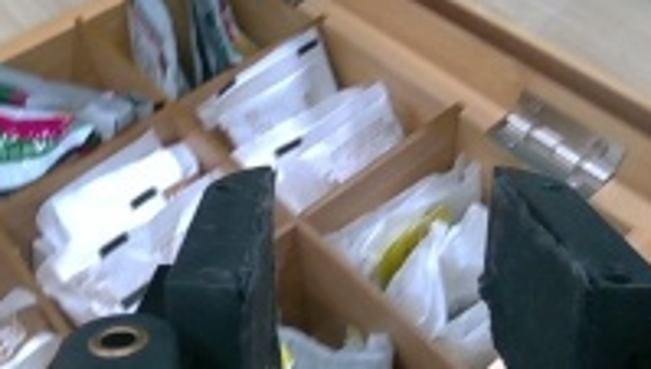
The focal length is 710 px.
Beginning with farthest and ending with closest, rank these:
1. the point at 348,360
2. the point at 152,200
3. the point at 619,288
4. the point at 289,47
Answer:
the point at 289,47 → the point at 152,200 → the point at 348,360 → the point at 619,288

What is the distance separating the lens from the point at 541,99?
22.6 cm

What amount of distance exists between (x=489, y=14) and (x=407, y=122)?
0.153 ft

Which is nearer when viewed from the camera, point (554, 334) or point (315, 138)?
point (554, 334)

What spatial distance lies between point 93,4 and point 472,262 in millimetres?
186

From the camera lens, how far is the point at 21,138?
25.2 centimetres

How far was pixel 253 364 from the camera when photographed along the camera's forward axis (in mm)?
76

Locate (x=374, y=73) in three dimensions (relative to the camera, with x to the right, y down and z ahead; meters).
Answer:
(0.018, -0.041, 0.260)

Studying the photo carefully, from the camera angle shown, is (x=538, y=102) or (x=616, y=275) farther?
(x=538, y=102)

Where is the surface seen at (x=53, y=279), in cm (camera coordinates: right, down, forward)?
(-8.2, 2.9, 21.5)

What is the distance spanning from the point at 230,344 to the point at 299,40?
203 mm

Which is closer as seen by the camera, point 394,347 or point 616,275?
point 616,275

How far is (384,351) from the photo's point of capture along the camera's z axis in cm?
19.4

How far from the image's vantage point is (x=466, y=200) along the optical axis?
0.237 meters

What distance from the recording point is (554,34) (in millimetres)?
227

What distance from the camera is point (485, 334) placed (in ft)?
0.636

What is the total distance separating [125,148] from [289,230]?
0.228ft

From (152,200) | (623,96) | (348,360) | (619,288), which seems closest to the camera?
(619,288)

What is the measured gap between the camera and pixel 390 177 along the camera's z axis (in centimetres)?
22.9

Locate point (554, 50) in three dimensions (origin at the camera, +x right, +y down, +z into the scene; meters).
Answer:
(0.073, -0.043, 0.227)

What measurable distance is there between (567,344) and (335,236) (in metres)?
0.151

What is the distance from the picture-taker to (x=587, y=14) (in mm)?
217

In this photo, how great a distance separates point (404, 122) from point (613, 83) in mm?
73
